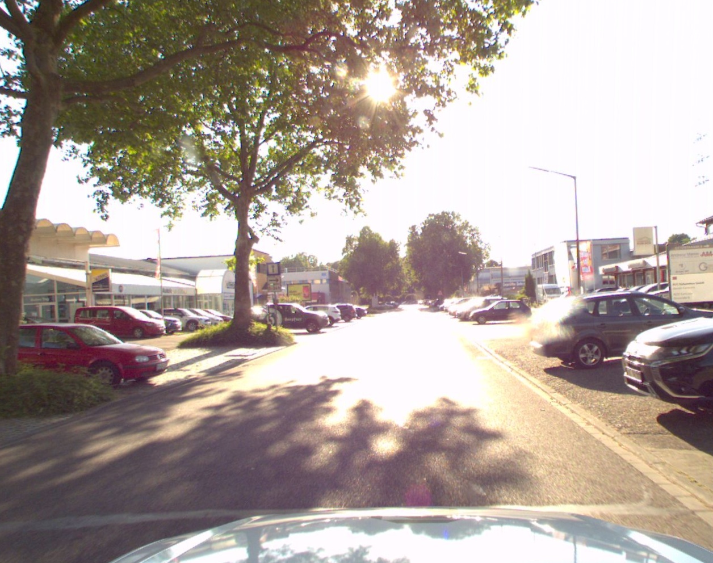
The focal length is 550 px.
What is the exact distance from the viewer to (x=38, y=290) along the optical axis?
4057cm

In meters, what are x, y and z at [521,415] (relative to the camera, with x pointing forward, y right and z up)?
(7.30, 2.27, -1.80)

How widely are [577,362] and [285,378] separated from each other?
630 centimetres

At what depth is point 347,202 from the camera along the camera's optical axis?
25132mm

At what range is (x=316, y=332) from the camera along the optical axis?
3380 cm

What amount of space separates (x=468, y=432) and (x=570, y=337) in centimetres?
551

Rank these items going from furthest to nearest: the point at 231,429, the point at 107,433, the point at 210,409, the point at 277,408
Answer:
the point at 210,409
the point at 277,408
the point at 107,433
the point at 231,429

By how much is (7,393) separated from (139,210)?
18.6 metres

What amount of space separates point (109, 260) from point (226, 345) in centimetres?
3918

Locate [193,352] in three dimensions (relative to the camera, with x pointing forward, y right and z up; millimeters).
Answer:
(21521, -6080, -2696)

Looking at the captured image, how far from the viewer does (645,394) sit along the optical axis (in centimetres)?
614

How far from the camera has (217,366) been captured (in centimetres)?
1657

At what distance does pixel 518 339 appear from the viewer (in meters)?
20.1

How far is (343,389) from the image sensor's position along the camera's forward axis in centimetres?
1003

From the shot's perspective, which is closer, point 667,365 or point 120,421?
point 667,365

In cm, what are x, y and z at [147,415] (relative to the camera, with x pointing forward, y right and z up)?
(892, -323, -208)

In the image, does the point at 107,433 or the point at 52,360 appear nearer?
the point at 107,433

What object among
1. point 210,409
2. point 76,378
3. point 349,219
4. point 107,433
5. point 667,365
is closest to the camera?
point 667,365

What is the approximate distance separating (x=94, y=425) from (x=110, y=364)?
13.9ft

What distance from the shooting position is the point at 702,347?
5645 millimetres

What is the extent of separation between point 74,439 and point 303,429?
3.03m

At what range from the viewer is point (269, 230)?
82.4ft
